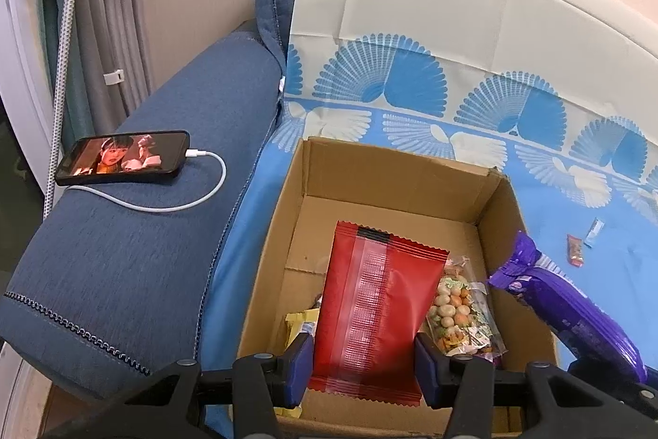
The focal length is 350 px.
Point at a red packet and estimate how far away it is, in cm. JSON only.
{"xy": [380, 283], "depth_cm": 15.3}
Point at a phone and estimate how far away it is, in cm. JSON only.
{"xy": [152, 155], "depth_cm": 31.1}
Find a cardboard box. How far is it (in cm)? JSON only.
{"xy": [462, 209], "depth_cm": 49.8}
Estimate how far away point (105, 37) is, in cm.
49.2
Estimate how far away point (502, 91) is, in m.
0.643
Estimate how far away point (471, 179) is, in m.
0.452
